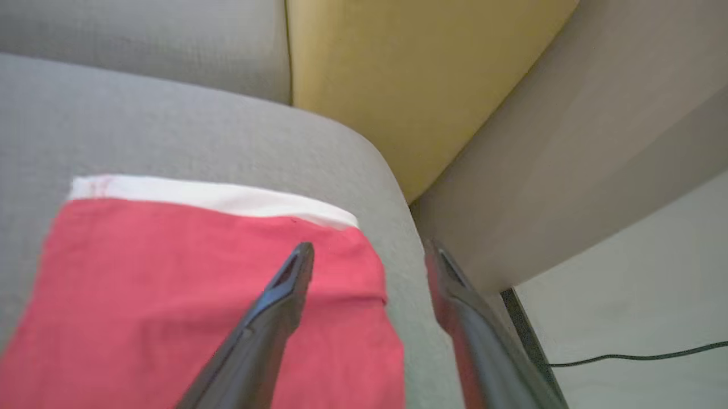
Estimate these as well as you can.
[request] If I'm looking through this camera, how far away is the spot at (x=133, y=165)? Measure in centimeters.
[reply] about 18.3 centimeters
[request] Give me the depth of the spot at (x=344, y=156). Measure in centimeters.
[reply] about 29.9 centimeters
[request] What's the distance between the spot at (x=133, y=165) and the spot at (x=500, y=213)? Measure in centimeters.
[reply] about 47.4 centimeters
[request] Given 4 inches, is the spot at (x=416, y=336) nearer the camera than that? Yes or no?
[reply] no
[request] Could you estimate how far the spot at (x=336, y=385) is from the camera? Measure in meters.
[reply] about 0.157 meters
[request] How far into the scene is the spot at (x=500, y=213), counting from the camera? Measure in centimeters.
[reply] about 46.5 centimeters
